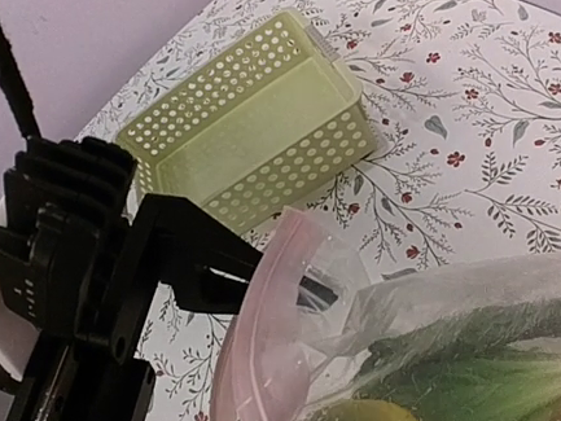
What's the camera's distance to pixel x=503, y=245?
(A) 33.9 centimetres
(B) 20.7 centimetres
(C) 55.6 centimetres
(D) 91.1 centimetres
(A)
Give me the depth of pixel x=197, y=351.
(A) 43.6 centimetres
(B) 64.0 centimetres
(A)
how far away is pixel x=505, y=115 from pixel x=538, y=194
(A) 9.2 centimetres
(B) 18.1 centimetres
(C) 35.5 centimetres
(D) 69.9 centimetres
(A)
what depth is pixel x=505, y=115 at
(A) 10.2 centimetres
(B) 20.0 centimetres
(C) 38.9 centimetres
(C)
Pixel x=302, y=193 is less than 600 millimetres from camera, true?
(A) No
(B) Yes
(B)
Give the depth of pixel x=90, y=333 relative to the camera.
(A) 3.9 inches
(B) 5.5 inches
(B)
